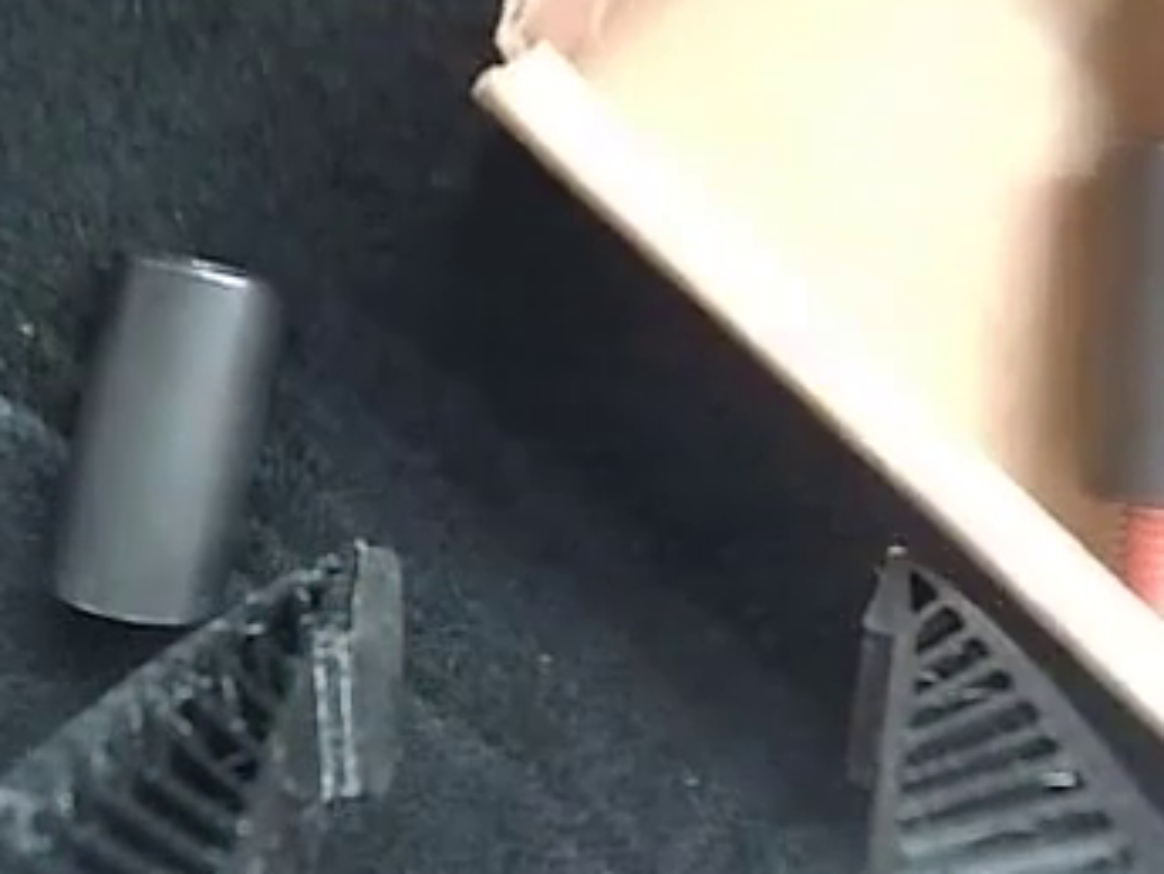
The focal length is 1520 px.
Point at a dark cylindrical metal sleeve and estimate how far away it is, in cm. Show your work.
Position in the image: (173, 410)
Edges: (131, 622), (203, 264)
Size in the image = sqrt((203 - 131)^2 + (622 - 264)^2) = 365 px
Actual size ≈ 3.5 cm
Depth = focal length * actual size / size in the image = 1520 * 3.5 / 365 = 14.6 cm
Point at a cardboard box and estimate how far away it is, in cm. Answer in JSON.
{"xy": [811, 15], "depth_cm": 15.7}
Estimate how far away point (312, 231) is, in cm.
15.8
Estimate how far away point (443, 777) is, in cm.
16.2
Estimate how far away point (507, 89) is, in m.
0.122
